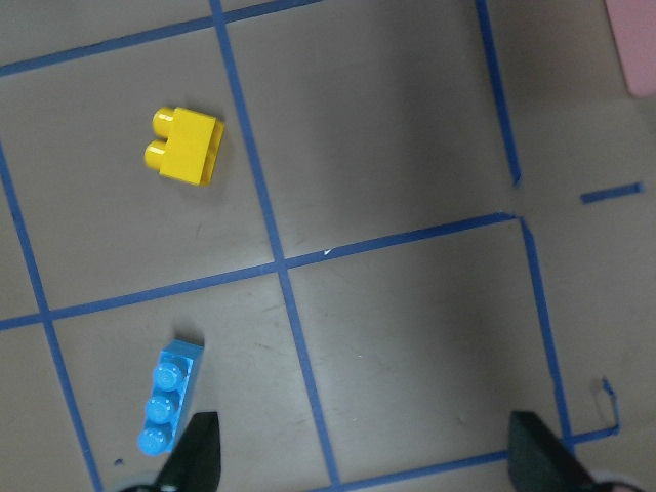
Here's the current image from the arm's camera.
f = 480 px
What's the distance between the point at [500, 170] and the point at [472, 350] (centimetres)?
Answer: approximately 17.7 centimetres
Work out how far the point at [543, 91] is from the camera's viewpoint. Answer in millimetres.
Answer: approximately 445 millimetres
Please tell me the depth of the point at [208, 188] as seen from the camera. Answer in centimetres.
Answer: approximately 45.7 centimetres
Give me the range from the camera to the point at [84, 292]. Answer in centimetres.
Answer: approximately 46.8 centimetres
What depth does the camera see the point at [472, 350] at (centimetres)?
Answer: approximately 47.0 centimetres
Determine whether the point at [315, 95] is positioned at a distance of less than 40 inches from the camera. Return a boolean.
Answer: true
